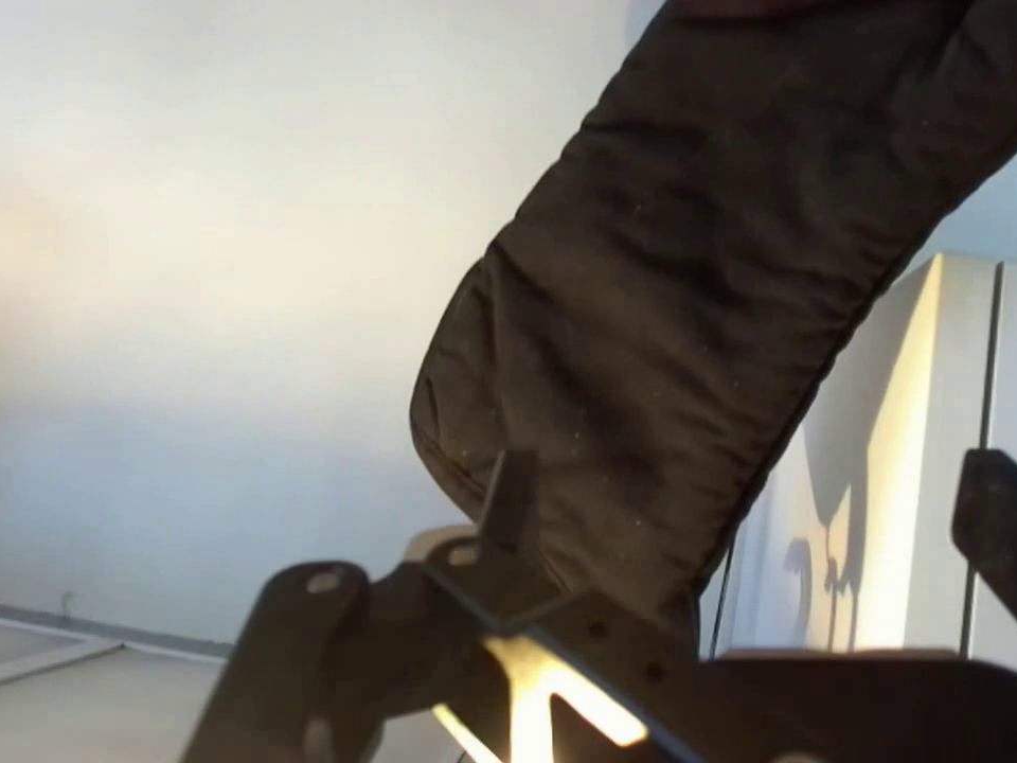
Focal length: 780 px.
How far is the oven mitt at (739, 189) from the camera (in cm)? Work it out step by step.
Actual size ≈ 12.3 cm
Edges: (606, 87), (878, 297)
Size in the image = sqrt((878 - 606)^2 + (297 - 87)^2) = 344 px
Depth = focal length * actual size / size in the image = 780 * 12.3 / 344 = 27.9 cm
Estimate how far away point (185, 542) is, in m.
0.577
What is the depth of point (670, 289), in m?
0.271
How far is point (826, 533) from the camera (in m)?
0.361
